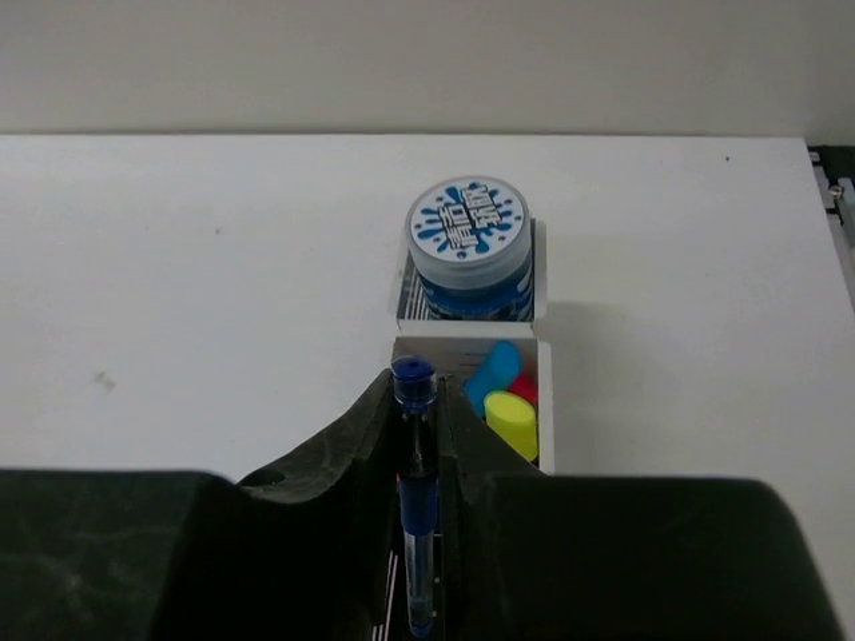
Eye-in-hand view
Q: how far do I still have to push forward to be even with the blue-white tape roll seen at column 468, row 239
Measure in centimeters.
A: 11.4
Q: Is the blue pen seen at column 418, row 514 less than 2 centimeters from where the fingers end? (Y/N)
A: N
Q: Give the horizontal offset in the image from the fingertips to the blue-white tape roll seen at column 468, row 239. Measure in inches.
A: 0.8 to the right
